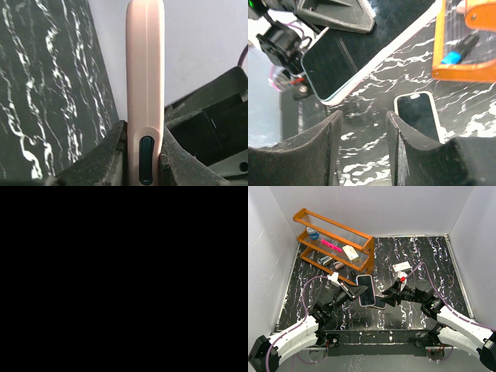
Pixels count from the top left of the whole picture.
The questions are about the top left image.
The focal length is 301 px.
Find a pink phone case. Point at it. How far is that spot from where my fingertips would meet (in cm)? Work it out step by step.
Where the fingertips would meet: at (141, 129), depth ≈ 14.9 cm
Pink phone case: at (145, 77), depth ≈ 10.2 cm
Ahead = object depth − fingertip depth = 10.2 − 14.9 = -4.7 cm
Right of the fingertips ≈ 0.2 cm
Down from the fingertips ≈ -2.3 cm
Straight-line distance = √(ahead² + right² + down²) = √((-4.7)² + 0.2² + (-2.3)²) = 5.2 cm
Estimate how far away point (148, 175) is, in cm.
10.2
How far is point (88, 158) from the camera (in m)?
0.097
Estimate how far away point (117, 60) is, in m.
0.783
